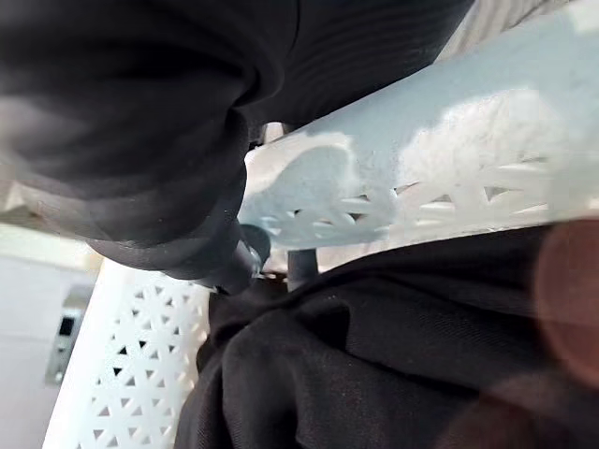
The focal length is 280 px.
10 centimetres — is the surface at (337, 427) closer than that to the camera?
Yes.
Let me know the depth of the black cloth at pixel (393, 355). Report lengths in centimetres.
Approx. 8.7 centimetres.
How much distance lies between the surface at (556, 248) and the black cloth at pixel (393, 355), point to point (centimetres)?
Approx. 5.7 centimetres.
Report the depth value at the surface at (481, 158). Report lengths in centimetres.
Approx. 6.8 centimetres.
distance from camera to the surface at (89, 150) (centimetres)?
Approx. 4.1 centimetres.
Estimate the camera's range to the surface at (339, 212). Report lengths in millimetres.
Approx. 96 millimetres.
